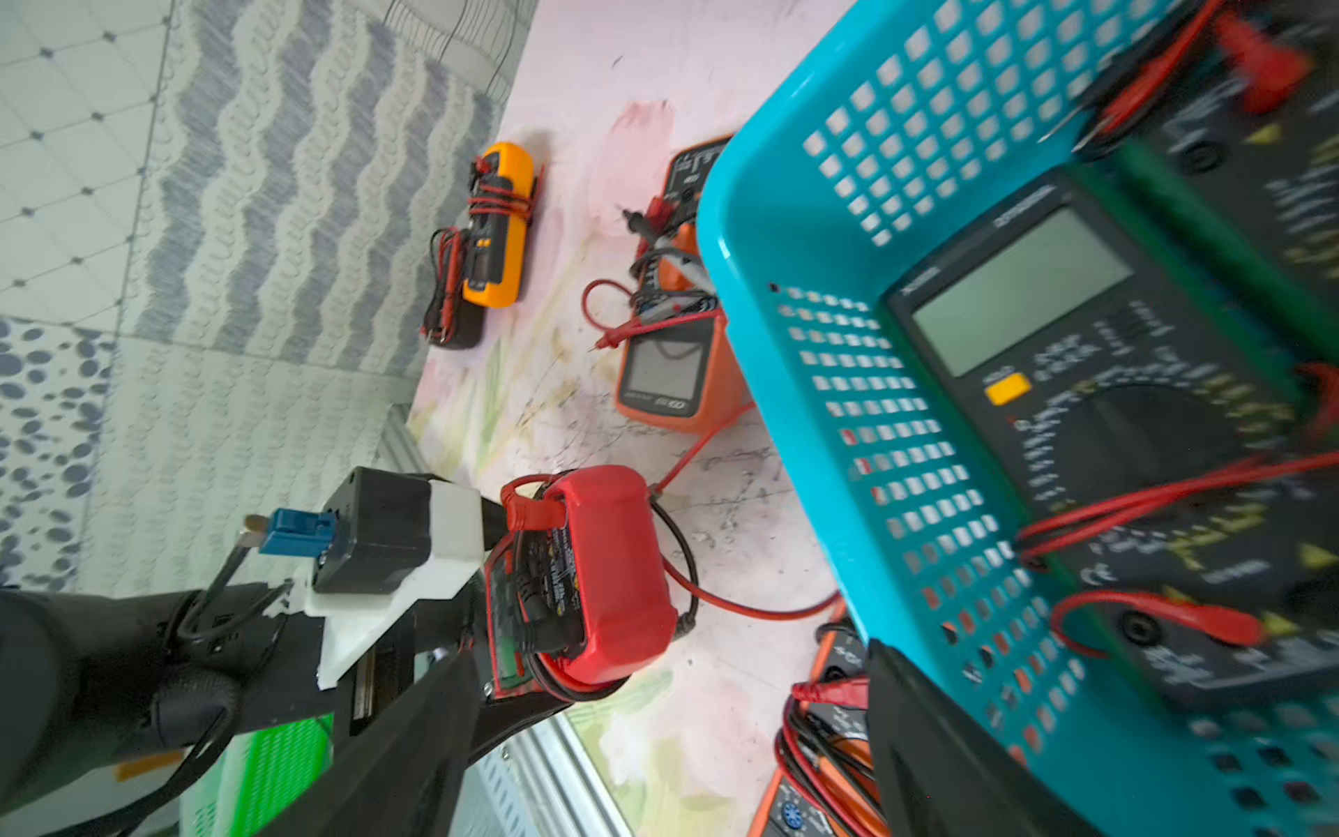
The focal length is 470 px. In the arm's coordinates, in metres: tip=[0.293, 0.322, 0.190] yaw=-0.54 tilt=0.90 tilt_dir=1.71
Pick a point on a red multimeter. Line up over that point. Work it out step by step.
Red multimeter: at (616, 570)
Going straight down, the gripper lands at: (888, 577)
Gap right in the picture ≈ -0.069 m
Gap up in the picture ≈ 0.008 m
Picture right, in the arm's axes = (cos(yaw), sin(yaw)) = (cos(-0.54), sin(-0.54)) = (0.858, -0.514)
Picture up, in the arm's axes = (-sin(yaw), cos(yaw)) = (0.514, 0.858)
Move = gap right * picture right + gap up * picture up = -0.069 * (0.858, -0.514) + 0.008 * (0.514, 0.858) = (-0.055, 0.042) m
Target = tip + move = (0.293, 0.322) + (-0.055, 0.042) = (0.238, 0.364) m
Distance to move = sqrt((-0.055)^2 + 0.042^2) = 0.069 m
Lined up to begin with (within 0.02 m)? 0.069 >= 0.02, so no
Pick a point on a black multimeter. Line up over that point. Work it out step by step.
Black multimeter: at (1021, 289)
Going straight down, the gripper lands at: (888, 577)
Gap right in the picture ≈ 0.066 m
Gap up in the picture ≈ 0.110 m
Picture right, in the arm's axes = (cos(yaw), sin(yaw)) = (cos(-0.54), sin(-0.54)) = (0.858, -0.514)
Picture up, in the arm's axes = (-sin(yaw), cos(yaw)) = (0.514, 0.858)
Move = gap right * picture right + gap up * picture up = 0.066 * (0.858, -0.514) + 0.110 * (0.514, 0.858) = (0.113, 0.060) m
Target = tip + move = (0.293, 0.322) + (0.113, 0.060) = (0.406, 0.382) m
Distance to move = sqrt(0.113^2 + 0.060^2) = 0.128 m
Lined up to begin with (within 0.02 m)? 0.128 >= 0.02, so no
